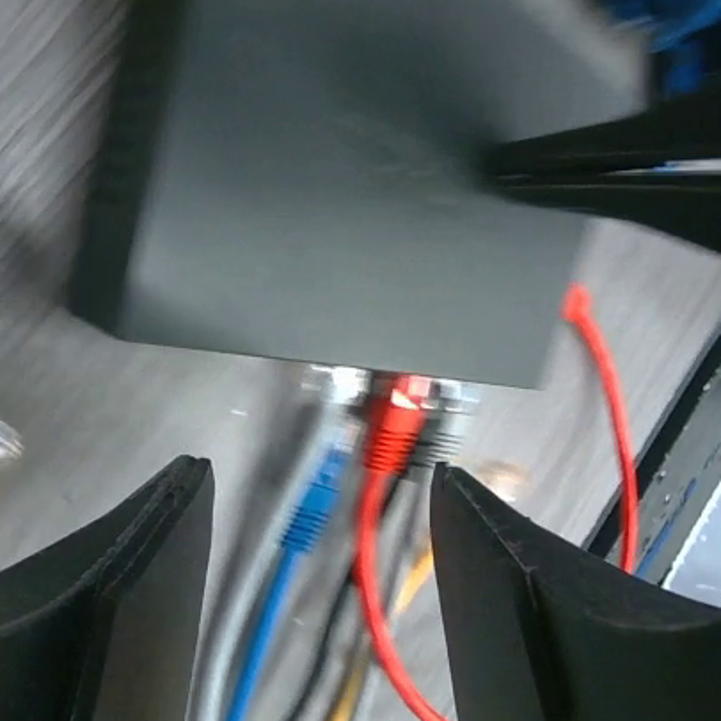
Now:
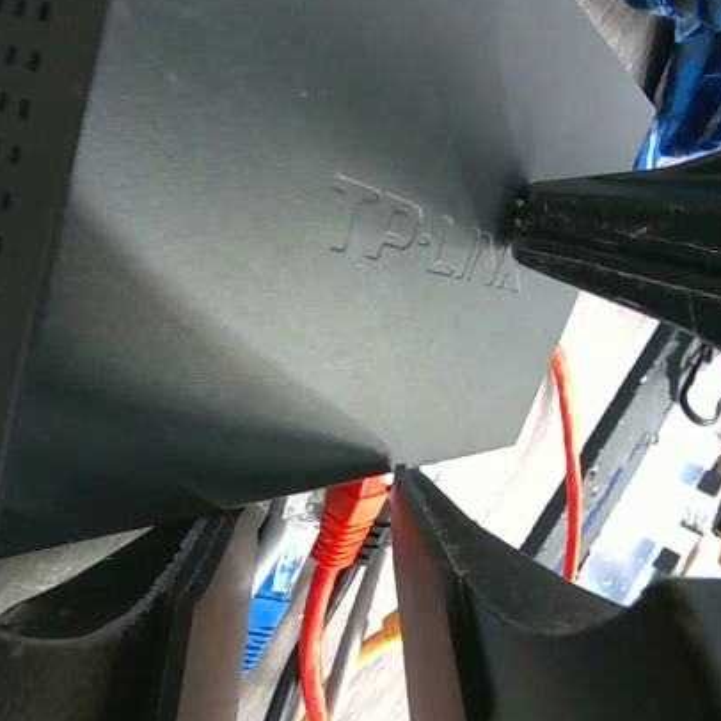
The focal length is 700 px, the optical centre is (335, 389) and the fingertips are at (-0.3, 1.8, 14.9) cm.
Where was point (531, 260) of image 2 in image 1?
[517, 194]
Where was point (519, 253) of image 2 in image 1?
[503, 190]
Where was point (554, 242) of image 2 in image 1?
[536, 177]
